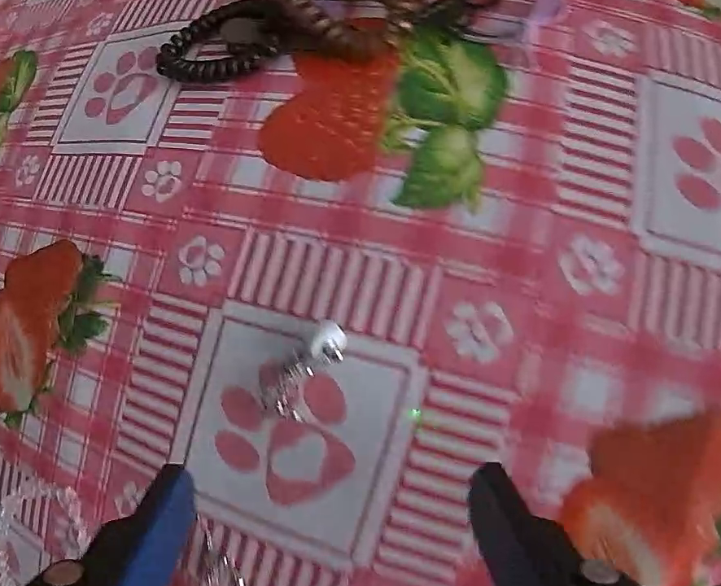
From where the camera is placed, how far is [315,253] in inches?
6.44

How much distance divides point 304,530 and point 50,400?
0.122 meters

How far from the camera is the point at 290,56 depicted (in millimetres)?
185

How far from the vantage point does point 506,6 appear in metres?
0.169

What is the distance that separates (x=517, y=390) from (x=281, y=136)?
0.119 meters

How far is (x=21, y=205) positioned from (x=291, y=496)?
0.640ft

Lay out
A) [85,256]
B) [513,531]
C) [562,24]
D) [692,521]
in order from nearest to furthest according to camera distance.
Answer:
[513,531], [692,521], [562,24], [85,256]

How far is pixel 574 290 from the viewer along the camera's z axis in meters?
0.142

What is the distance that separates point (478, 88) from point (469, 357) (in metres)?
0.094

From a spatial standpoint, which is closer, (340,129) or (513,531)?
(513,531)

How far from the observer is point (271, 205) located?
171mm

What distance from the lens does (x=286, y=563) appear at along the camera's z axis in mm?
143

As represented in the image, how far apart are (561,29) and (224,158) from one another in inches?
5.47

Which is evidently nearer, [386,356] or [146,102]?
[386,356]

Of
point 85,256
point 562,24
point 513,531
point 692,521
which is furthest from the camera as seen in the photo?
point 85,256

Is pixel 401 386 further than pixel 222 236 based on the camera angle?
No

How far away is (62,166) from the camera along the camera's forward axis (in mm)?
206

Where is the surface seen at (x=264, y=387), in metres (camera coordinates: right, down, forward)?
(-0.031, 0.030, 0.158)

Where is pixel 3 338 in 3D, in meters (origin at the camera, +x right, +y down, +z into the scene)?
(-0.169, 0.017, 0.194)

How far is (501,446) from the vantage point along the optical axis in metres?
0.137

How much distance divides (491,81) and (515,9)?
40 millimetres

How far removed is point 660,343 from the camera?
0.132 m

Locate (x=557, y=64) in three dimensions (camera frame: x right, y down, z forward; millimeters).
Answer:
(72, -84, 159)
